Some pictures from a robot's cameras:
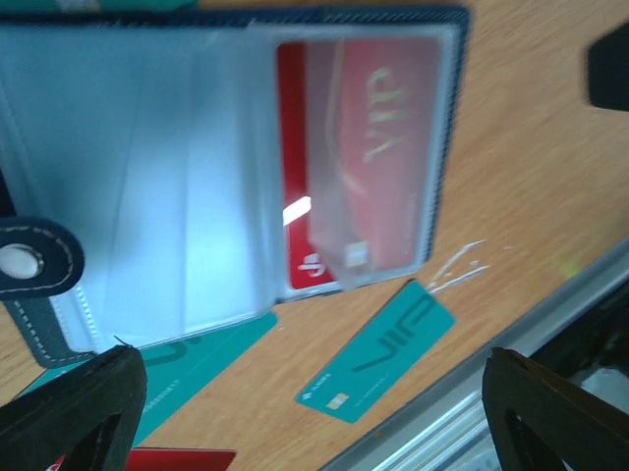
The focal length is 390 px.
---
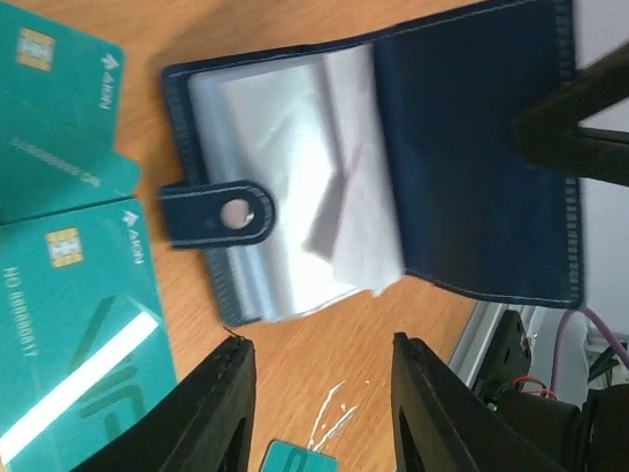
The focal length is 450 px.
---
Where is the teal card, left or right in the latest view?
Left.
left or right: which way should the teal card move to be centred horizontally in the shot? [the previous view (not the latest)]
Left.
